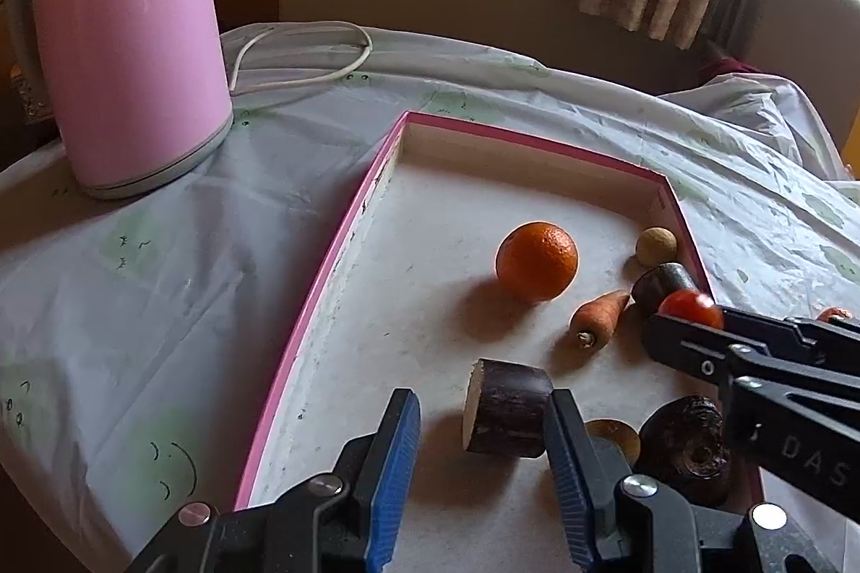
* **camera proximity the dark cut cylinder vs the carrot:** dark cut cylinder
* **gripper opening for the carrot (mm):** 21
